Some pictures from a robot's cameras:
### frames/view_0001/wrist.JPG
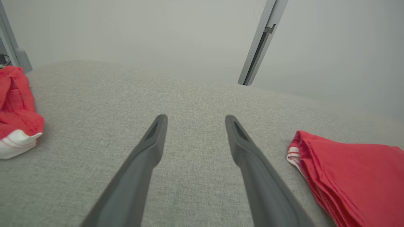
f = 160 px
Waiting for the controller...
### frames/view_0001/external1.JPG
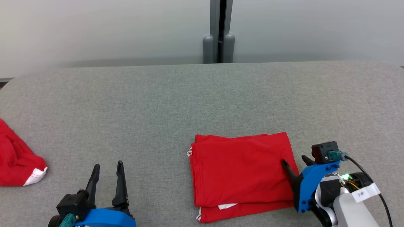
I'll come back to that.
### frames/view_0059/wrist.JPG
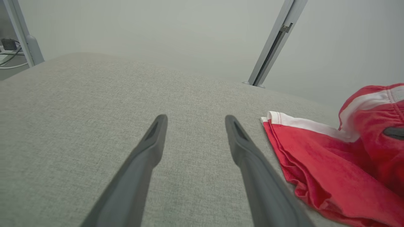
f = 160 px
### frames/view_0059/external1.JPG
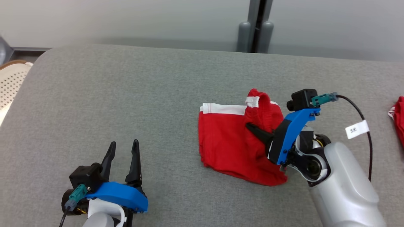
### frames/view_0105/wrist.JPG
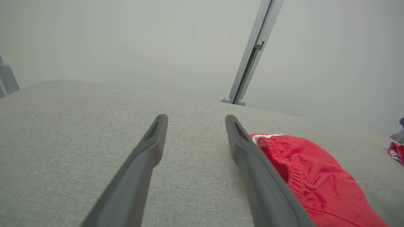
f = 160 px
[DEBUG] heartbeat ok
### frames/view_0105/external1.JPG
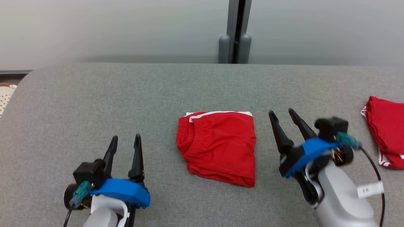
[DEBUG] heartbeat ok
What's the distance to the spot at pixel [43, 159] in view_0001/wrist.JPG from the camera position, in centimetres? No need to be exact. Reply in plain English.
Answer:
Depth: 15 centimetres.
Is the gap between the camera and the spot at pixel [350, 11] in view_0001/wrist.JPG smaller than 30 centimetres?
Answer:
nope
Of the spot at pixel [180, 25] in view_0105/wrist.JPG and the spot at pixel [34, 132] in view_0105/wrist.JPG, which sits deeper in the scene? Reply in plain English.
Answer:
The spot at pixel [180, 25] in view_0105/wrist.JPG is more distant.
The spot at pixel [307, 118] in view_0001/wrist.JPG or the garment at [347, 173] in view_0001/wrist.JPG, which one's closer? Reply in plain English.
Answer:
The nearer one is the garment at [347, 173] in view_0001/wrist.JPG.
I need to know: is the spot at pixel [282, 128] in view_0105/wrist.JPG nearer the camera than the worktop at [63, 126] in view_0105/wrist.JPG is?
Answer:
nope
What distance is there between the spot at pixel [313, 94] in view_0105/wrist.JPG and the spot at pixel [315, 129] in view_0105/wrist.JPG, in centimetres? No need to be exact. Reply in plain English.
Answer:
Best guess: 44 centimetres.
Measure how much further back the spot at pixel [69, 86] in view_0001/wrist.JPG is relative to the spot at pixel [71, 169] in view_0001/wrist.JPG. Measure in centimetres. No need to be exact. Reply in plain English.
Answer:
Approximately 11 centimetres.
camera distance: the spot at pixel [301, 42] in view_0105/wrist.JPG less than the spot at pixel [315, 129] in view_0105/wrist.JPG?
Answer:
nope
